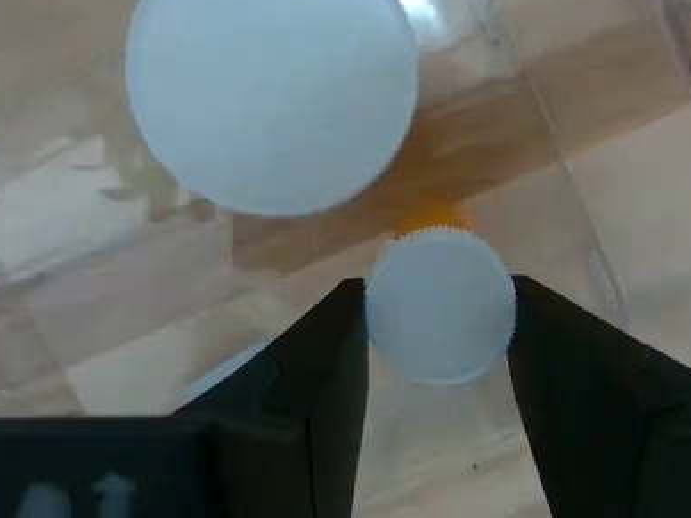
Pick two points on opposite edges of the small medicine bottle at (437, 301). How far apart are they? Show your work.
True size ≈ 2.8 cm
Edge pixels: (392, 239), (486, 369)
Size in the image = √((486 - 392)² + (369 - 239)²) = 160 px
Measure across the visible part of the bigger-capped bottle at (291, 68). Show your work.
True size ≈ 4.5 cm
Edge pixels: (125, 68), (417, 68)
Size in the image = 417 - 125 = 292 px
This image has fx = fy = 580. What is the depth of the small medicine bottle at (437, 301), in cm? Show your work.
Distance from the camera = focal length × true size / size in the image = 580 × 2.8 / 160 = 10.2 cm
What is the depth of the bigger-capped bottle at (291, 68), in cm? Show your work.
Distance from the camera = focal length × true size / size in the image = 580 × 4.5 / 292 = 8.9 cm
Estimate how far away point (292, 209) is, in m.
0.090
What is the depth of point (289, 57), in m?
0.087
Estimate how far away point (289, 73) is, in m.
0.087
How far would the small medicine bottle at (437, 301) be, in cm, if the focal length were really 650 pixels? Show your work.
Distance from the camera = focal length × true size / size in the image = 650 × 2.8 / 160 = 11.4 cm
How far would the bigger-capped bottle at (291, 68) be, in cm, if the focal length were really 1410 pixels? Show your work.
Distance from the camera = focal length × true size / size in the image = 1410 × 4.5 / 292 = 21.7 cm
